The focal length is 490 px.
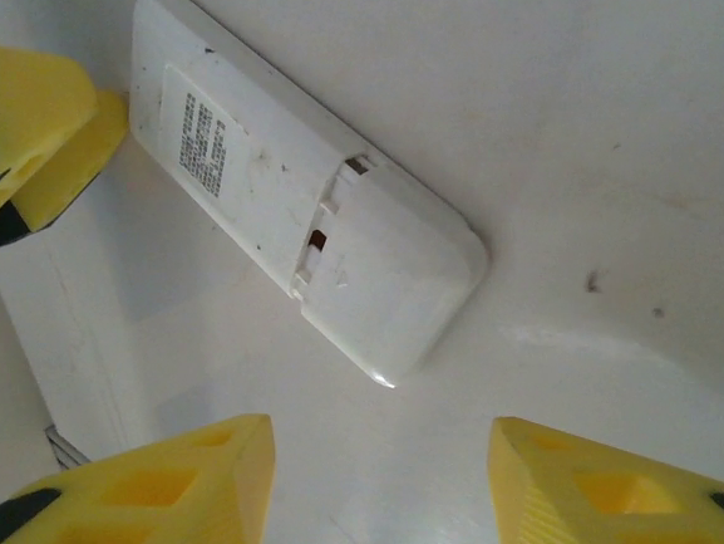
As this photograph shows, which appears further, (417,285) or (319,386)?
(319,386)

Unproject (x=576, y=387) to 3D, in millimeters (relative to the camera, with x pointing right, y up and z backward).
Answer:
(50, -27, -114)

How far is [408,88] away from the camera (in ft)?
0.38

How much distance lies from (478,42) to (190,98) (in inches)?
3.40

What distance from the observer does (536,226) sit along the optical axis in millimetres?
106

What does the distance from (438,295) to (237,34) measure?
0.329 ft

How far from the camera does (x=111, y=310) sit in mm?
301

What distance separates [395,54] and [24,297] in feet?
1.47

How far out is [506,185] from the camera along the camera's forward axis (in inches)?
4.23

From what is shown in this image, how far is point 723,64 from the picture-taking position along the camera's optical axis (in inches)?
3.00

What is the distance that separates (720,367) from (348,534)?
16.4 cm

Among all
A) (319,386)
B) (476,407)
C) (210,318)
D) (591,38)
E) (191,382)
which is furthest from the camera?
(191,382)

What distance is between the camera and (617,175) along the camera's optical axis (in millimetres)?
92

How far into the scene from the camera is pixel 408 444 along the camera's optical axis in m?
0.16

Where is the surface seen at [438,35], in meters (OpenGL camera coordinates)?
(0.017, 0.052, -0.106)

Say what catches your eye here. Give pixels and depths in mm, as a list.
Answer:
- printed label [202,137]: 147 mm

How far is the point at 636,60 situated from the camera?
0.274 ft

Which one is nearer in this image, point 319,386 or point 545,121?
point 545,121
